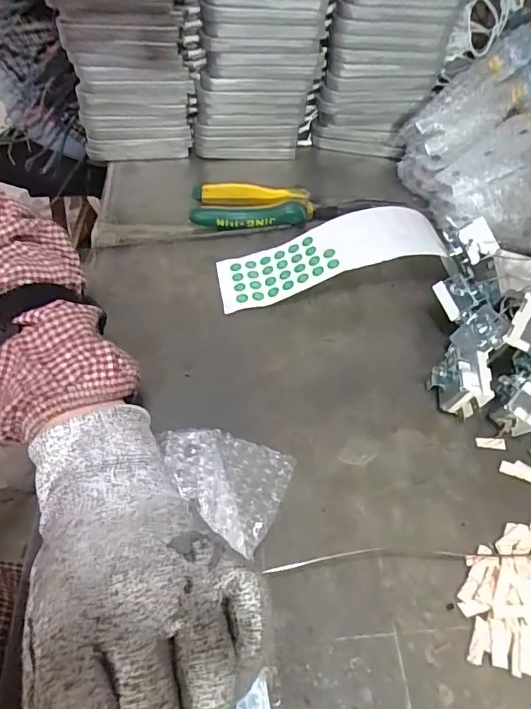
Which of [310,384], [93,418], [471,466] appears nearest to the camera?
[93,418]

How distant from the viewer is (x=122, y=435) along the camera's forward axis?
24.5cm

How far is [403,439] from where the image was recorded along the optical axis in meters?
0.316

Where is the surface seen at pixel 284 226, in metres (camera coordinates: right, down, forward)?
(0.017, -0.117, 0.437)

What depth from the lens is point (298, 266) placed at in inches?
15.18

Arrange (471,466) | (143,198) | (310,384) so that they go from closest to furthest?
(471,466), (310,384), (143,198)

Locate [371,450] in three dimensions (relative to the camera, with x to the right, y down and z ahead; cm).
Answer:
(6.9, 6.3, 31.3)

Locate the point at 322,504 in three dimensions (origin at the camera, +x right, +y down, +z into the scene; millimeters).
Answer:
(35, 90, 288)

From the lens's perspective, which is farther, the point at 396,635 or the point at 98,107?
the point at 98,107

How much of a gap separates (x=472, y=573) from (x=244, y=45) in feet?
1.508

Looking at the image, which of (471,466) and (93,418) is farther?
(471,466)

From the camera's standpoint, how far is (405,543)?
0.277 m

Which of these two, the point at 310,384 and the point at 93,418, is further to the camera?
the point at 310,384

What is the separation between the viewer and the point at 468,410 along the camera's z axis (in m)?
0.320

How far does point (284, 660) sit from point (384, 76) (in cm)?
48.8

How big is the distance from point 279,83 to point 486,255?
0.263 metres

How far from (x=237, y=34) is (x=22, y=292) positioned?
315 millimetres

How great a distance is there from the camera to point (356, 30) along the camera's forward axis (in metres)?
0.426

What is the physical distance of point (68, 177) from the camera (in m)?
1.054

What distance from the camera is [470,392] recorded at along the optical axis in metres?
0.305

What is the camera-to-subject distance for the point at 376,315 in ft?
1.261

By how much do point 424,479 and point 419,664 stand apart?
0.329 feet

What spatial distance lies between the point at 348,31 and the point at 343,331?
0.277 meters
